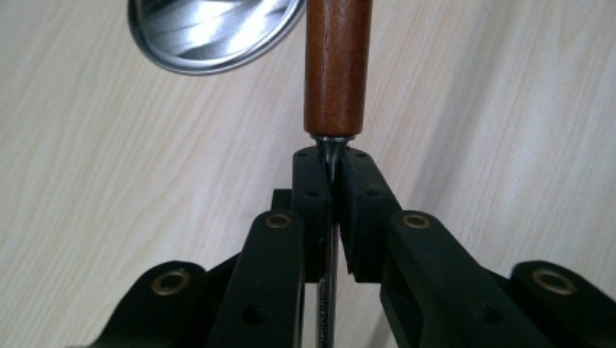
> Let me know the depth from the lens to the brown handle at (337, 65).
About 0.090 meters from the camera.
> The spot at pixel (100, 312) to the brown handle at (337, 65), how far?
Just about 0.208 meters.
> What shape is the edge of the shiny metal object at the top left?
Its visible edge is rounded.
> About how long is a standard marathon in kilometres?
A standard marathon is about 42.2 kilometres long.
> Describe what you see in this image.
A black robotic gripper holds a tool with a brown wooden handle and a metal shaft above a pale wood-grain surface, with part of a shiny metal object at the top left.
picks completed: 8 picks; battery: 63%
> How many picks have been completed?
8 picks have been completed.
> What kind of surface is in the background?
It is a light surface with a wood-grain pattern.
